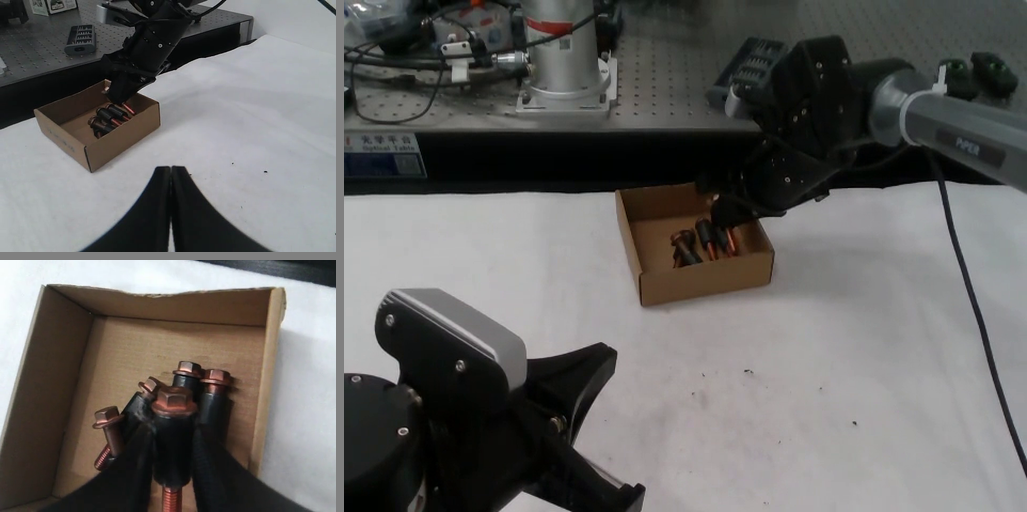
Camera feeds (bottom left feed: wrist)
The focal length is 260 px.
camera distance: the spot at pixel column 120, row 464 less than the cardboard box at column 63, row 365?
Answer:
yep
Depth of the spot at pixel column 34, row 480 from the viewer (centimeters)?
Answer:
18 centimeters, roughly.
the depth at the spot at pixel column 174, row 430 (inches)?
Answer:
The depth is 4 inches.
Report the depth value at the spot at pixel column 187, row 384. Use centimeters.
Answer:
It's roughly 17 centimeters from the lens.
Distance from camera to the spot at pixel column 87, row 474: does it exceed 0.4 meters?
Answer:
nope
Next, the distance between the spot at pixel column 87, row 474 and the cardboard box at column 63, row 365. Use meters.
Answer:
The distance is about 0.08 meters.
